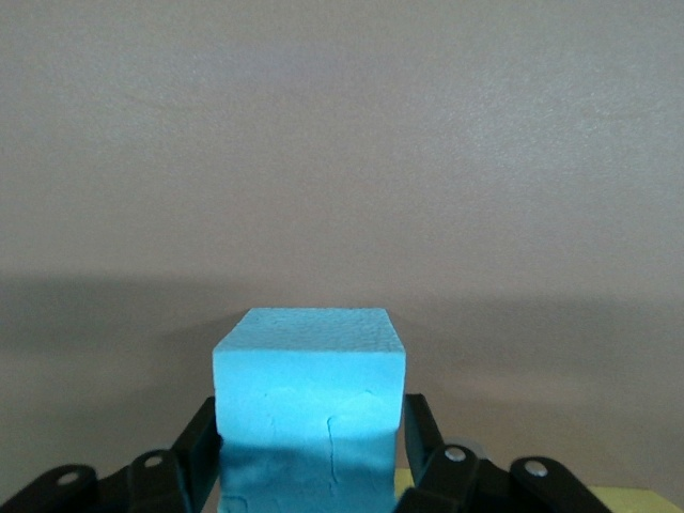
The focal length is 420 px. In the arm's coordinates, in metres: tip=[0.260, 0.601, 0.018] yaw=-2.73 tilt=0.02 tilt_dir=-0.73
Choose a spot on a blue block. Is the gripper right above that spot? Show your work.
Blue block: at (310, 378)
Going straight down, the gripper lands at: (317, 408)
Offset right in the image ≈ 0.001 m
Offset up in the image ≈ 0.028 m
Image right, in the arm's axes = (cos(yaw), sin(yaw)) = (cos(-2.73), sin(-2.73)) = (-0.916, -0.400)
Image up, in the arm's axes = (-sin(yaw), cos(yaw)) = (0.400, -0.916)
Move = offset right · image right + offset up · image up = 0.001 · (-0.916, -0.400) + 0.028 · (0.400, -0.916) = (0.010, -0.026) m
Goal = tip + move = (0.260, 0.601) + (0.010, -0.026) = (0.270, 0.575) m
Length of the move = √(0.010² + (-0.026)²) = 0.028 m
Lined up (within 0.02 m)? 0.028 ≥ 0.02, so no
